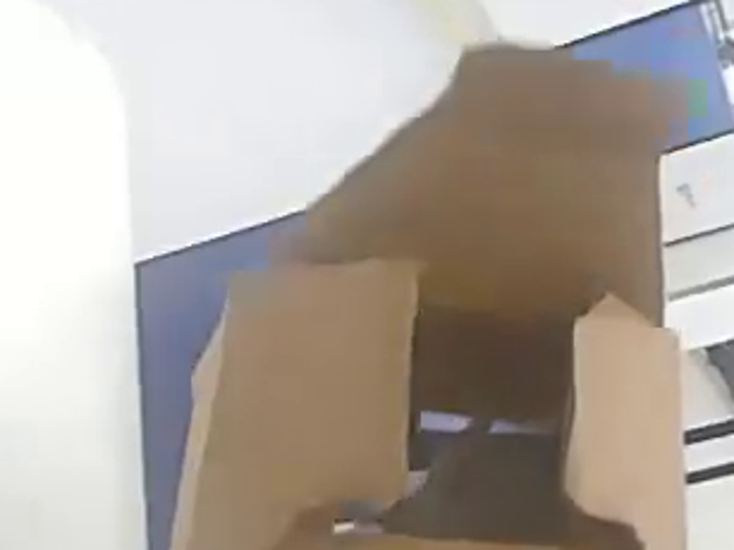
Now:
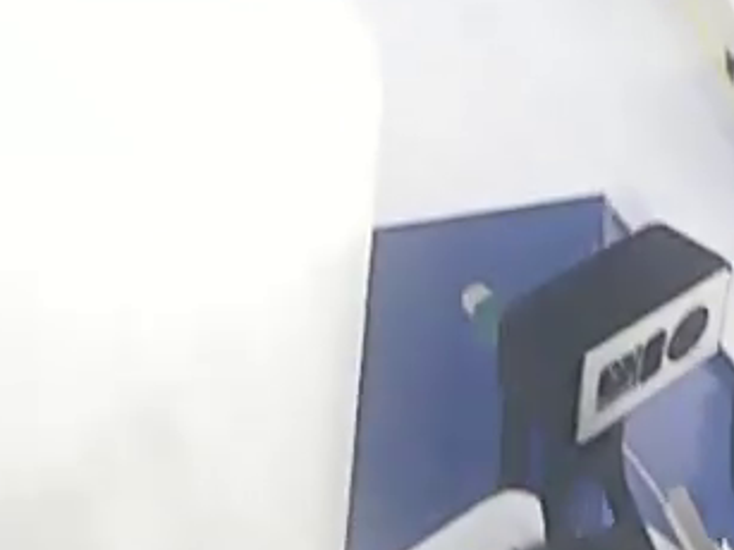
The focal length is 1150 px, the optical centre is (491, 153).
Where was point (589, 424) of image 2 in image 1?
moved
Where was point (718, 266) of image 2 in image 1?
moved
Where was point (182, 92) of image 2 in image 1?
out of view
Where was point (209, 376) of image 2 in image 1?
out of view
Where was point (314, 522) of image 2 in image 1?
out of view
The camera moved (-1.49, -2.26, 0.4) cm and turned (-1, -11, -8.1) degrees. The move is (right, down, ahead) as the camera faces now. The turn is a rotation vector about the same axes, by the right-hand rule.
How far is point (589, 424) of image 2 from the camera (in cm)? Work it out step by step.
Match in image 1: it moved, so can't triangulate
Depth by eye ≈ 30.7 cm
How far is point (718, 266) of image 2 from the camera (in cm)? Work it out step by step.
Match in image 1: it moved, so can't triangulate
Depth by eye ≈ 32.4 cm
